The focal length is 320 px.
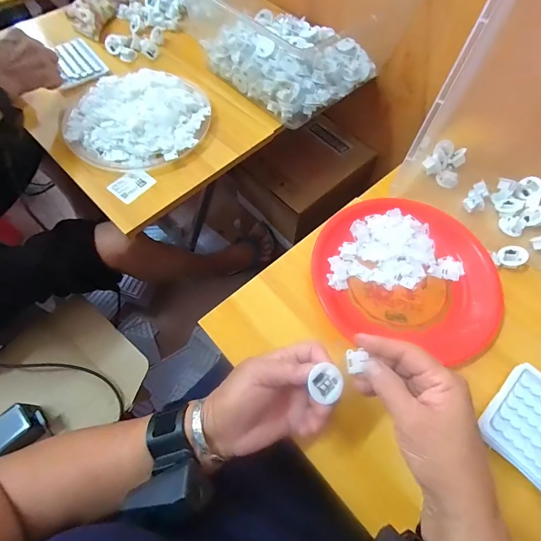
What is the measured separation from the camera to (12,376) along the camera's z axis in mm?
557

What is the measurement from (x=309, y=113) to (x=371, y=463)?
0.527 m

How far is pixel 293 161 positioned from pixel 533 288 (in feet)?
1.781

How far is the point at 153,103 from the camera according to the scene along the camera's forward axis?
20.34 inches

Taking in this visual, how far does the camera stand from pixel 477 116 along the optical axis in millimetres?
518

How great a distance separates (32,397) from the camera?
1.788ft

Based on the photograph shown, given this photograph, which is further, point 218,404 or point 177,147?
point 177,147

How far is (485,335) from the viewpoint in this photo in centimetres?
36.9

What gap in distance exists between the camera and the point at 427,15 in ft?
1.765

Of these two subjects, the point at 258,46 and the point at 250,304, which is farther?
the point at 258,46

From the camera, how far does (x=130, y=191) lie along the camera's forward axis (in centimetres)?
50.0

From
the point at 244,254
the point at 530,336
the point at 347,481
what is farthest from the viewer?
the point at 244,254

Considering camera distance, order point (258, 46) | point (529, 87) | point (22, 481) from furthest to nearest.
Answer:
point (258, 46)
point (529, 87)
point (22, 481)

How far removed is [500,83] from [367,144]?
1.057ft

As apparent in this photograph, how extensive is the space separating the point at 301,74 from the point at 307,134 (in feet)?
0.798

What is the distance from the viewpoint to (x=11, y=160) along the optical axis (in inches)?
19.29

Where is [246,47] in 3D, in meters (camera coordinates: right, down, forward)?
(-0.042, -0.385, 0.555)

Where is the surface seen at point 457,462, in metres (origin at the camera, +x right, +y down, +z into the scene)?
(0.127, 0.130, 0.218)

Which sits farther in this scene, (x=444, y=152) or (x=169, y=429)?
(x=444, y=152)

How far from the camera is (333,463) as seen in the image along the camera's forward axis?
1.106 feet

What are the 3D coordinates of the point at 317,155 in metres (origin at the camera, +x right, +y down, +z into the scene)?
(0.115, -0.284, 0.795)

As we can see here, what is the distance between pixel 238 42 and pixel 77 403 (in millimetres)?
677

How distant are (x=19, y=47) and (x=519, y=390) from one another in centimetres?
80.6
